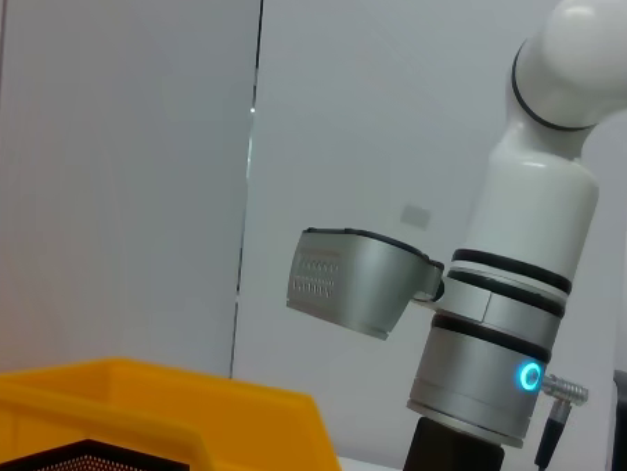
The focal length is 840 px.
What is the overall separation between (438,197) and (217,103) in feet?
0.815

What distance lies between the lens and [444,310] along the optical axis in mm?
439

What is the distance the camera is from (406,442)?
895mm

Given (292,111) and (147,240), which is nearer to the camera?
(147,240)

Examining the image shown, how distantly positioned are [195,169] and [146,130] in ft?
0.320

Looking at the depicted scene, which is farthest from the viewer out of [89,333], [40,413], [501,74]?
[501,74]

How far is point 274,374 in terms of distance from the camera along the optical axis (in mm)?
936

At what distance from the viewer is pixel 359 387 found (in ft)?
2.984

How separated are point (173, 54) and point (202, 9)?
0.235 ft

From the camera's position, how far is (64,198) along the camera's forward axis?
65.2cm

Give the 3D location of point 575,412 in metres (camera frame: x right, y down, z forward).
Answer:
(0.254, 0.173, 0.850)

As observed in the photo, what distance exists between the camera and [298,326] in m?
0.929

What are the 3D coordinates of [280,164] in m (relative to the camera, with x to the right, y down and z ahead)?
(-0.037, -0.079, 0.935)

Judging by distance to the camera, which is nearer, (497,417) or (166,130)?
(497,417)

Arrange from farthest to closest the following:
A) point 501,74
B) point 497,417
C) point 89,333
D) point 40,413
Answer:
1. point 501,74
2. point 89,333
3. point 40,413
4. point 497,417

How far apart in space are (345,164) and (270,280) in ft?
0.504

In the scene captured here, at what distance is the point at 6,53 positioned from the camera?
1.911 ft

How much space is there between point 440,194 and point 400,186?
0.140ft

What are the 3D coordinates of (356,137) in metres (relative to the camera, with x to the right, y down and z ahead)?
(0.046, -0.105, 0.911)

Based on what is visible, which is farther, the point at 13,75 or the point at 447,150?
the point at 447,150

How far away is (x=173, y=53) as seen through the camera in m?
0.784

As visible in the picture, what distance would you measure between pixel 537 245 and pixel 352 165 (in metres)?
0.489

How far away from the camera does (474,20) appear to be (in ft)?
2.877
